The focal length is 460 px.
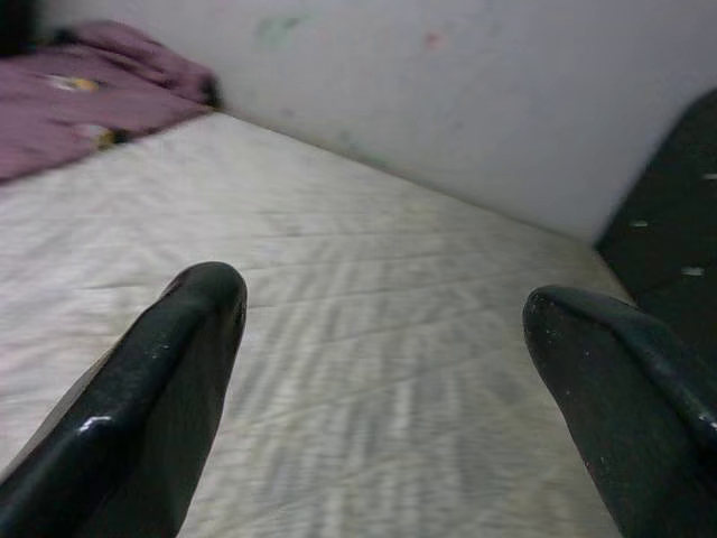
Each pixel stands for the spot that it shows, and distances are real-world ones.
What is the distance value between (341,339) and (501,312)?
37.6 cm

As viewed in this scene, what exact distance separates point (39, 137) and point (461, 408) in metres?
0.898

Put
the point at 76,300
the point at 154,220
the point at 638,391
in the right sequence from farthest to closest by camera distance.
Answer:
1. the point at 154,220
2. the point at 76,300
3. the point at 638,391

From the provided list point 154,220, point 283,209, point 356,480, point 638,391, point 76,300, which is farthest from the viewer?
point 283,209

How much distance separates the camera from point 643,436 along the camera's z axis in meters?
0.066

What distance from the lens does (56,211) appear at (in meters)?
0.722

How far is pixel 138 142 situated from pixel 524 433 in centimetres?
96.6

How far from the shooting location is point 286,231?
88.9 centimetres

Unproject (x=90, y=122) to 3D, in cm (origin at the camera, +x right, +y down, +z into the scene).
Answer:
(-57.4, -30.7, 95.8)

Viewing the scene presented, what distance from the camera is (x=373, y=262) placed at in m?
0.895

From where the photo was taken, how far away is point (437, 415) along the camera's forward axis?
612mm

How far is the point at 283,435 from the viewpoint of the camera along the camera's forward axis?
1.669ft

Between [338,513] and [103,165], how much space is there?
0.785 m

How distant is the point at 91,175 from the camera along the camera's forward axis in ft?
2.776

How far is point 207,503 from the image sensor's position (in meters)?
0.422

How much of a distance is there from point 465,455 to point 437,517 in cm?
10.2

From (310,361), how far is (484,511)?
0.276 meters

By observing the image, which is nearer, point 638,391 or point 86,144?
point 638,391

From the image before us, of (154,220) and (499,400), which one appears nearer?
(499,400)

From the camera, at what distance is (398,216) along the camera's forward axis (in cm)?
112.3

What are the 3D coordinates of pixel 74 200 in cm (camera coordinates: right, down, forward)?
(-48.4, -11.5, 76.5)

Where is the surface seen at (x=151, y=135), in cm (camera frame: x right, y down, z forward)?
(-49.7, -31.5, 107.3)

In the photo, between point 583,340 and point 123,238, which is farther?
point 123,238
